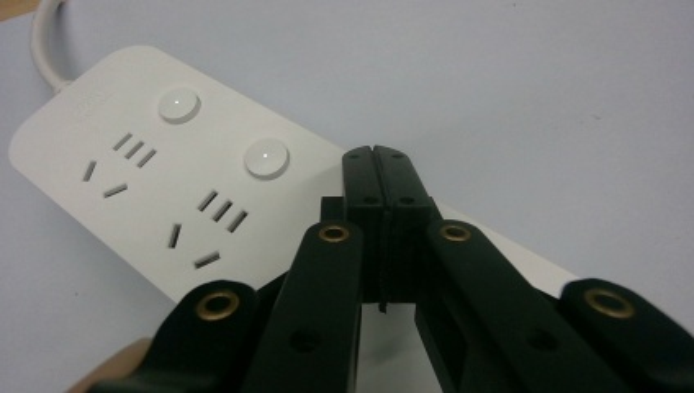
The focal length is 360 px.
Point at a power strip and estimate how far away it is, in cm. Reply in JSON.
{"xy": [187, 174], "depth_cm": 11.6}
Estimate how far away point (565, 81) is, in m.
0.162
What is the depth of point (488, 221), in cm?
13.5
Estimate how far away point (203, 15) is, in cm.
19.9
